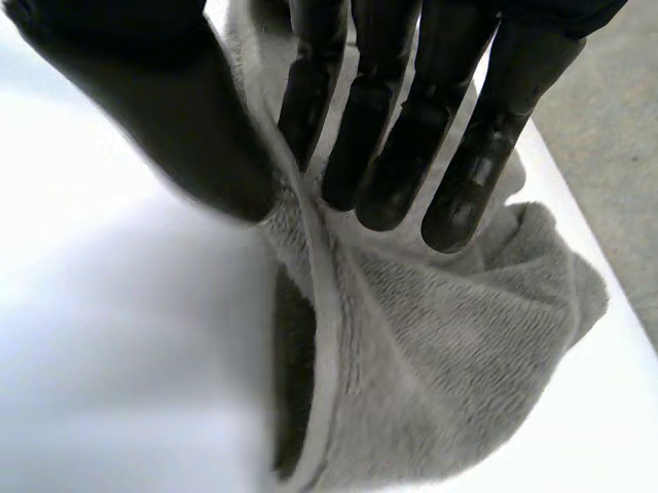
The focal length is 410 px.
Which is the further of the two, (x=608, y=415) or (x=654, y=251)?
(x=654, y=251)

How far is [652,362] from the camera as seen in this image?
526mm

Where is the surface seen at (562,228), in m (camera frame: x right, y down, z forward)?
(0.343, -0.021, 0.581)

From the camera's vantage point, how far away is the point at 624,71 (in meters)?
0.665

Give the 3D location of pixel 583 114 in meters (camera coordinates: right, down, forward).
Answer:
(0.452, -0.226, 0.703)

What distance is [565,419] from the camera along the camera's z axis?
348 millimetres

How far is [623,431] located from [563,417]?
0.105 m

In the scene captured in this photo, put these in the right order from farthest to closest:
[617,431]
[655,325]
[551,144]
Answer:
[551,144], [655,325], [617,431]

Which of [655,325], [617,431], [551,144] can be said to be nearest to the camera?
[617,431]

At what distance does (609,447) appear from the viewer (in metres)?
0.368

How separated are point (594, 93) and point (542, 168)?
0.176m

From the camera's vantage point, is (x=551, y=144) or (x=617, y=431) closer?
(x=617, y=431)

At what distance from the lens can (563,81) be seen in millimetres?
747

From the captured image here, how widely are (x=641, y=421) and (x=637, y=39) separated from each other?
1.977 ft

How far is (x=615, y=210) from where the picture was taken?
0.629 metres

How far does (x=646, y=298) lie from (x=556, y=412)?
1.154 ft

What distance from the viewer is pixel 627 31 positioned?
676 millimetres

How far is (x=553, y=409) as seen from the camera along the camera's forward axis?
345 mm

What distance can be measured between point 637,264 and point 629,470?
33.7 centimetres

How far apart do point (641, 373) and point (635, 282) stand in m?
0.157

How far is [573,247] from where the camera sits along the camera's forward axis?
22.44 inches

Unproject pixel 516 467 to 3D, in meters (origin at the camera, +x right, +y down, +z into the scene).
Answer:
(0.138, 0.162, 0.289)
